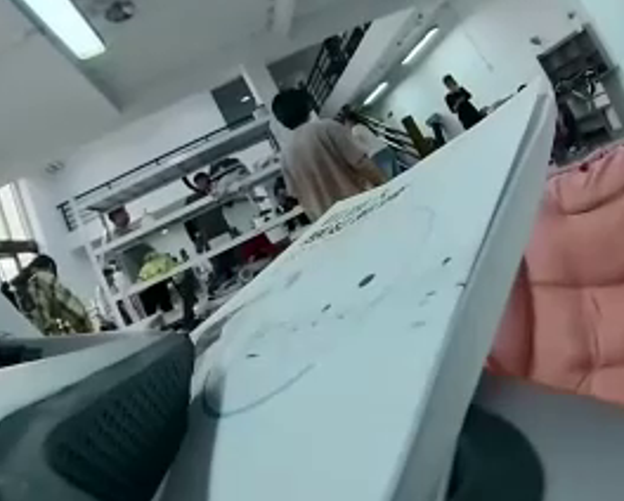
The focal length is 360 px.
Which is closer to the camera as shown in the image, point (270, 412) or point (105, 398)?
point (105, 398)

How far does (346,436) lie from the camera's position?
0.076 metres

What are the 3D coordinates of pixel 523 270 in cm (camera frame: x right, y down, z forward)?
(42.2, 5.3, 69.1)

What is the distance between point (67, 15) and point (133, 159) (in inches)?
88.95

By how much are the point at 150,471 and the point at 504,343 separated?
717 mm

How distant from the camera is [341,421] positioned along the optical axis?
3.12 inches

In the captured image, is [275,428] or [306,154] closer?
[275,428]

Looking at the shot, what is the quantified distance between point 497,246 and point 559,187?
688mm

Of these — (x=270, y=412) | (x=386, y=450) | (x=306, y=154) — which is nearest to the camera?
(x=386, y=450)

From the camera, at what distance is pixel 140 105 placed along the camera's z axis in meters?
3.225

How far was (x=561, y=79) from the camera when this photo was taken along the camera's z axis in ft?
12.114

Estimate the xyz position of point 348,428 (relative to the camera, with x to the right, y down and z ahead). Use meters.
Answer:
(0.008, 0.039, 0.077)

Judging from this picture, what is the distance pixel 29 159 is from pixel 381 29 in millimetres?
4639

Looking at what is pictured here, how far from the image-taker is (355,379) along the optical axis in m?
0.086

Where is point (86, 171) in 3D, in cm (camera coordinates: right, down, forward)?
(-256.2, -81.4, 349.0)

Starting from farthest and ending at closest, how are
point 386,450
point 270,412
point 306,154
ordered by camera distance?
1. point 306,154
2. point 270,412
3. point 386,450

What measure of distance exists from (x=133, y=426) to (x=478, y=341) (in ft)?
0.270

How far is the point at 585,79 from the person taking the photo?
340.9cm

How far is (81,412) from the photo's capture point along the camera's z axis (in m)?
0.065

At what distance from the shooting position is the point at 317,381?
0.092 meters

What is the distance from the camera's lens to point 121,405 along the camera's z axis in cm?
7.6

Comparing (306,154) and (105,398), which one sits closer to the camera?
(105,398)
